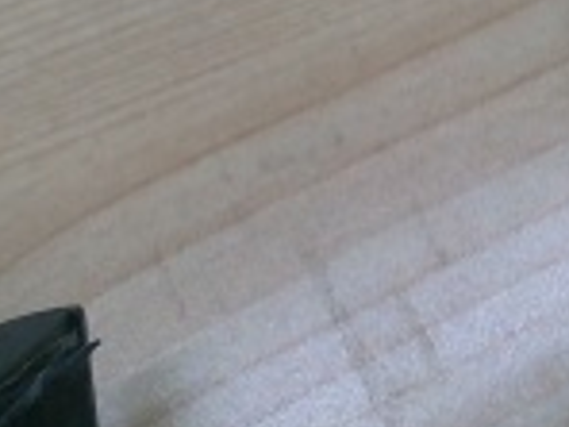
**What's the camera's distance to the point at (x=467, y=309) (cm)?**
I'd say 11.1 cm.

**how far the point at (x=355, y=278) from the point at (x=490, y=28)
(Unit: cm)**
Close to 4.5 cm.

**Depth of the point at (x=482, y=101) from the viewer (cm)?**
Estimated at 12.3 cm.

**What's the camera's distance to the point at (x=440, y=317) (cm)?**
It's about 11.1 cm away.

